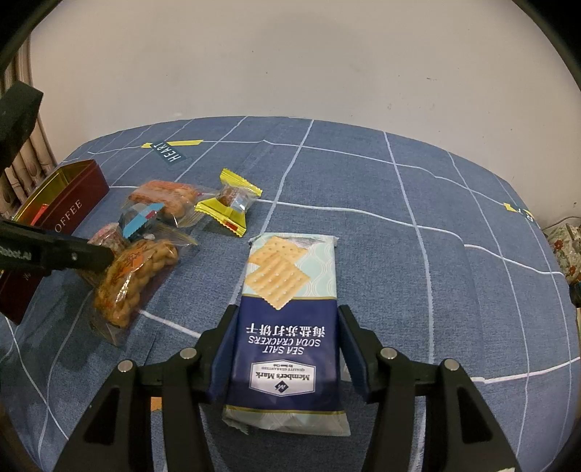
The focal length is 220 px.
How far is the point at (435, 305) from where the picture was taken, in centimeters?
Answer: 12.7 cm
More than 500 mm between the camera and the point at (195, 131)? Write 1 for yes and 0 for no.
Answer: 0
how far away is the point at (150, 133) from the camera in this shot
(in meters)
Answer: 0.363 m
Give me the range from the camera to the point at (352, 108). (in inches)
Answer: 12.3 in
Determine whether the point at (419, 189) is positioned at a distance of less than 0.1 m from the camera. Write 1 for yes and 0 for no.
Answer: 0
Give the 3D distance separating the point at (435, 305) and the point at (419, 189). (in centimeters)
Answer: 14.8 cm
